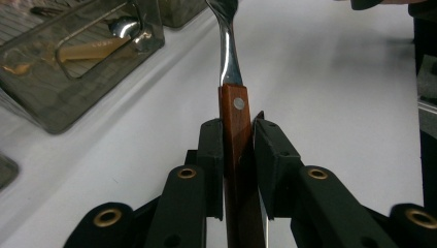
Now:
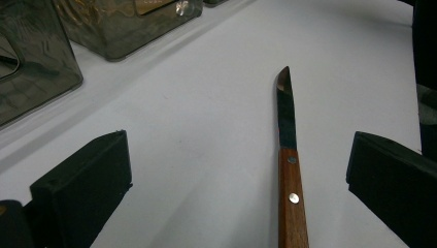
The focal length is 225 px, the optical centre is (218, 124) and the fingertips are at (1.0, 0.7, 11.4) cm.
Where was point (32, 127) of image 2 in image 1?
out of view
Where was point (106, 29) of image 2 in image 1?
[31, 101]
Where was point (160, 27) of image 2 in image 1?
[111, 76]
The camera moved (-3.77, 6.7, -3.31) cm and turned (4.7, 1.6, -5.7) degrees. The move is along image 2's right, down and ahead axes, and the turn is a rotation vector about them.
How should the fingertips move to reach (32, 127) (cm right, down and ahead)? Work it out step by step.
In image 1: out of view, so can't triangulate
Estimated depth ~ 15.2 cm
Right of the camera ~ -12.8 cm
Down from the camera ~ 0.2 cm
From the fingertips = (right, down, depth) - fingertips = (-12.8, 0.2, 15.2) - (1.0, 0.7, 11.4) = (-13.8, -0.5, 3.8) cm
Would the fingertips close on that exact spot? no
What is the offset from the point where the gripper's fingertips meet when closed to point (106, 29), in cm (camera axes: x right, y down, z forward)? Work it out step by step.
In image 1: (31, 101)
Lens distortion: small
Corrected for the turn = (31, 101) rotated by (-4.7, -1.6, 5.7) degrees = (24, 100)
Shift in x = 24 - 106 = -82 px
Pixels from centre = 24 - 218 = -194 px
Depth = (focal length * move right - pixels from centre * move ahead) / shift = (225 * (-3.77) - (-194) * (-3.31)) / (-82) = (-848.25 - 642.14) / (-82) = -1490.39 / (-82) = 18.2 cm
Right of the camera = (x - centre x) * depth / focal length = (106 - 218) * 18.2 / 225 = -9.1 cm
Down from the camera = (y - centre y) * depth / focal length = (29 - 124) * 18.2 / 225 = -7.7 cm
From the fingertips = (right, down, depth) - fingertips = (-9.1, -7.7, 18.2) - (1.0, 0.7, 11.4) = (-10.1, -8.4, 6.8) cm
Would the fingertips close on that exact spot? no
